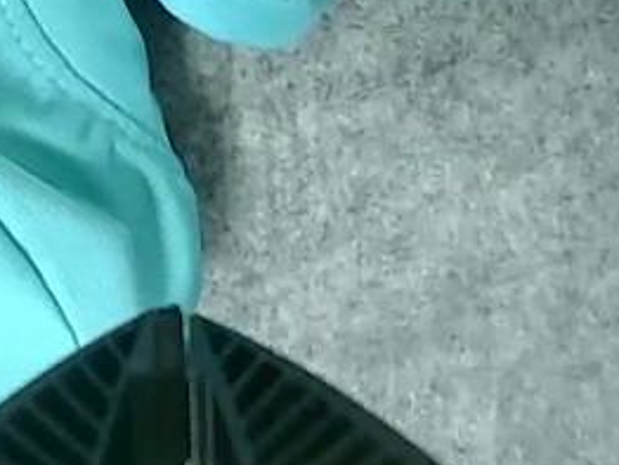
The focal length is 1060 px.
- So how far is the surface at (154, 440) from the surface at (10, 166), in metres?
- 0.073 m.
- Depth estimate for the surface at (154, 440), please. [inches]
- 4.6 in.
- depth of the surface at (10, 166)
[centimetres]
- 17.3 cm.
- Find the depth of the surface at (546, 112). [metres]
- 0.216 m.
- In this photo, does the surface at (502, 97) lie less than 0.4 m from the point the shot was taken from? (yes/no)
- Yes.
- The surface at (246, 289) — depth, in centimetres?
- 22.8 cm.
